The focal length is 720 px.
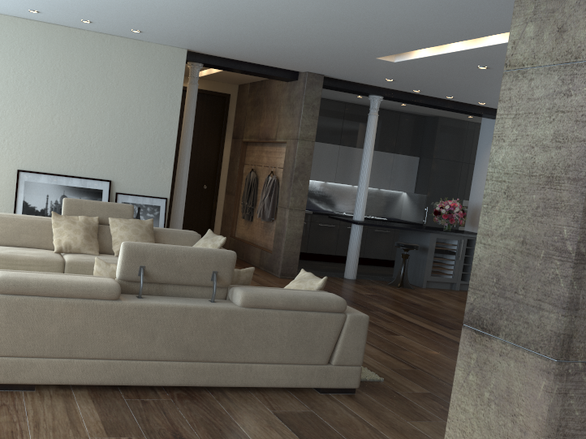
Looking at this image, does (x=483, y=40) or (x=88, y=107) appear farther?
(x=88, y=107)

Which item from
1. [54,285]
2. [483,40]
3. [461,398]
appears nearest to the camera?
[461,398]

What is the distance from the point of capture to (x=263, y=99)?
11.8m

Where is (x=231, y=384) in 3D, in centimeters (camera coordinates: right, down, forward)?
(-41, 111, 478)

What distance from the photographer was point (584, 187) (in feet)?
7.97

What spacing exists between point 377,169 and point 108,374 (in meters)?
10.2

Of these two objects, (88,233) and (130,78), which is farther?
(130,78)

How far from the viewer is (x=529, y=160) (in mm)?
2673

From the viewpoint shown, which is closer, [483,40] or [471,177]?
[483,40]

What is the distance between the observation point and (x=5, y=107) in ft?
28.8

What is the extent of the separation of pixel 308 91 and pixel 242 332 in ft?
20.4

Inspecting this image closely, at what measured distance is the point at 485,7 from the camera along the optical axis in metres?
5.79

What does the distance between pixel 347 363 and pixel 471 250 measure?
24.0 ft

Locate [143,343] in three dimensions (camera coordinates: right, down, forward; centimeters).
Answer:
(-95, 79, 451)

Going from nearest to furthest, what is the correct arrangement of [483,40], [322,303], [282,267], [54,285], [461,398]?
[461,398], [54,285], [322,303], [483,40], [282,267]

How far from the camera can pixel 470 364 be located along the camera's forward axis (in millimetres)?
2846

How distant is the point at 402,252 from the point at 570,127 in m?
9.80

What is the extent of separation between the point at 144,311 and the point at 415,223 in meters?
10.1

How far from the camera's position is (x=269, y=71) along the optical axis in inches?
411

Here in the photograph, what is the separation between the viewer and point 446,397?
18.0 ft

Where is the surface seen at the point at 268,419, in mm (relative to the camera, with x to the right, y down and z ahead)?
(-153, 1234, 4394)

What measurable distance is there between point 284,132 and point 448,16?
4906mm

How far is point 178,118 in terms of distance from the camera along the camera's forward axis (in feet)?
31.7
